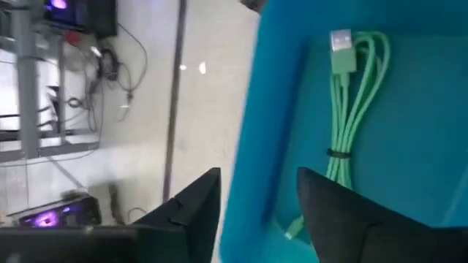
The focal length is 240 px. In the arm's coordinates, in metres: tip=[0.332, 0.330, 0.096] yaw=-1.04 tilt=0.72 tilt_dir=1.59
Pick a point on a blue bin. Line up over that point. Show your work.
Blue bin: pixel (410, 153)
Spot straight below the gripper: (319, 157)
Error right in the picture ≈ 0.056 m
Error up in the picture ≈ 0.006 m
Picture right, in the arm's axes = (cos(yaw), sin(yaw)) = (cos(-1.04), sin(-1.04)) = (0.506, -0.862)
Picture up, in the arm's axes = (-sin(yaw), cos(yaw)) = (0.862, 0.506)
Move = error right × picture right + error up × picture up = 0.056 × (0.506, -0.862) + 0.006 × (0.862, 0.506) = (0.034, -0.045) m
Goal = tip + move = (0.332, 0.330) + (0.034, -0.045) = (0.366, 0.285) m
Length of the move = √(0.034² + (-0.045)²) = 0.056 m
Lined up to begin with (within 0.02 m)? 0.056 ≥ 0.02, so no
